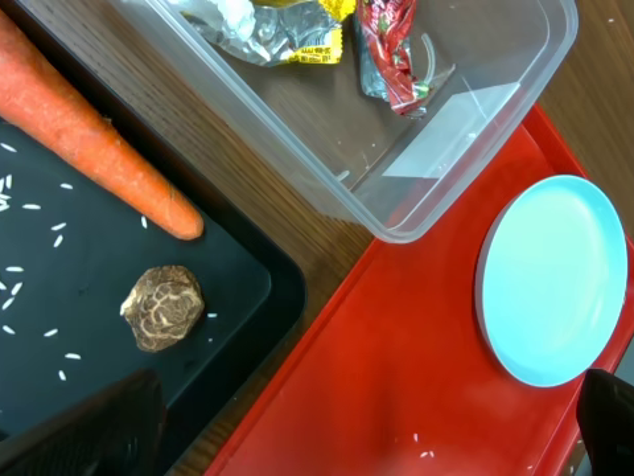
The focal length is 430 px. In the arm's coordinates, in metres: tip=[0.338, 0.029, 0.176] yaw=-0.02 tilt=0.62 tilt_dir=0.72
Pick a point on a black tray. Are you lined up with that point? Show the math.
Black tray: pixel (11, 394)
Going straight down, the gripper lands at: (229, 278)
Error right in the picture ≈ -0.107 m
Error up in the picture ≈ -0.053 m
Picture right, in the arm's axes = (cos(yaw), sin(yaw)) = (cos(-0.02), sin(-0.02)) = (1.000, -0.020)
Picture up, in the arm's axes = (-sin(yaw), cos(yaw)) = (0.020, 1.000)
Move = error right × picture right + error up × picture up = -0.107 × (1.000, -0.020) + (-0.053) × (0.020, 1.000) = (-0.108, -0.051) m
Target = tip + move = (0.338, 0.029) + (-0.108, -0.051) = (0.230, -0.022) m
Distance to move = √((-0.108)² + (-0.051)²) = 0.119 m
Lined up (within 0.02 m)? 0.119 ≥ 0.02, so no
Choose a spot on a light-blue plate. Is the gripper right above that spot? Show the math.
Light-blue plate: pixel (551, 270)
Going straight down, the gripper lands at: (229, 278)
Error right in the picture ≈ 0.283 m
Error up in the picture ≈ -0.010 m
Picture right, in the arm's axes = (cos(yaw), sin(yaw)) = (cos(-0.02), sin(-0.02)) = (1.000, -0.020)
Picture up, in the arm's axes = (-sin(yaw), cos(yaw)) = (0.020, 1.000)
Move = error right × picture right + error up × picture up = 0.283 × (1.000, -0.020) + (-0.010) × (0.020, 1.000) = (0.283, -0.016) m
Target = tip + move = (0.338, 0.029) + (0.283, -0.016) = (0.621, 0.013) m
Distance to move = √(0.283² + (-0.016)²) = 0.283 m
Lined up (within 0.02 m)? 0.283 ≥ 0.02, so no
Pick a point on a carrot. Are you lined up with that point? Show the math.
Carrot: pixel (5, 77)
Going straight down, the gripper lands at: (229, 278)
Error right in the picture ≈ -0.096 m
Error up in the picture ≈ 0.095 m
Picture right, in the arm's axes = (cos(yaw), sin(yaw)) = (cos(-0.02), sin(-0.02)) = (1.000, -0.020)
Picture up, in the arm's axes = (-sin(yaw), cos(yaw)) = (0.020, 1.000)
Move = error right × picture right + error up × picture up = -0.096 × (1.000, -0.020) + 0.095 × (0.020, 1.000) = (-0.094, 0.097) m
Target = tip + move = (0.338, 0.029) + (-0.094, 0.097) = (0.244, 0.126) m
Distance to move = √((-0.094)² + 0.097²) = 0.135 m
Lined up (within 0.02 m)? 0.135 ≥ 0.02, so no
